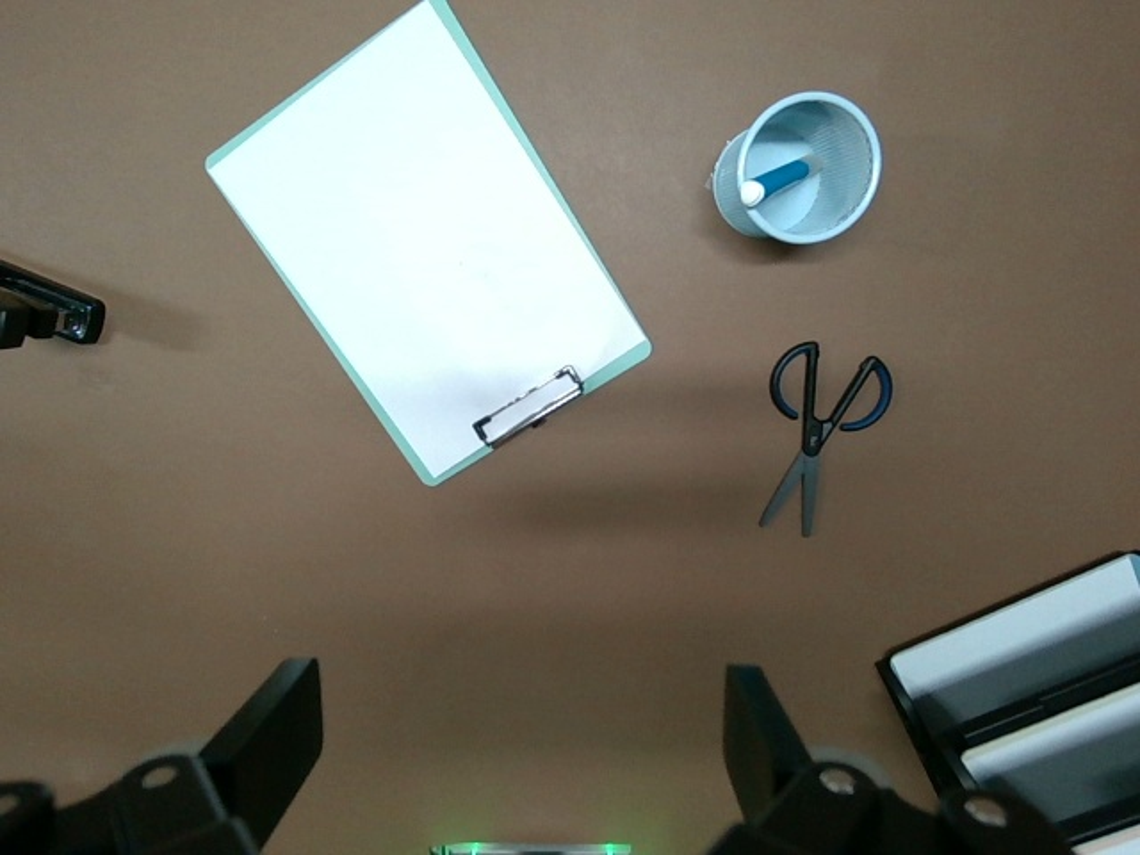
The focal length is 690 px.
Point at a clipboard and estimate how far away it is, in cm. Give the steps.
Position in the image: (394, 191)
Endpoints: (319, 75), (536, 423)
Span in pixels = sqrt((536 - 319)^2 + (423 - 75)^2) = 410 px
Physical span: about 30.9 cm
Depth = focal length * physical span / span in pixels = 690 * 30.9 / 410 = 52.0 cm
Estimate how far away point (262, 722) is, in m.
0.122
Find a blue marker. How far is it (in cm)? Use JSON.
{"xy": [777, 179], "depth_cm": 45.4}
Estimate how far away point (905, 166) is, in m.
0.515
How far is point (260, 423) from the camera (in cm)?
57.5
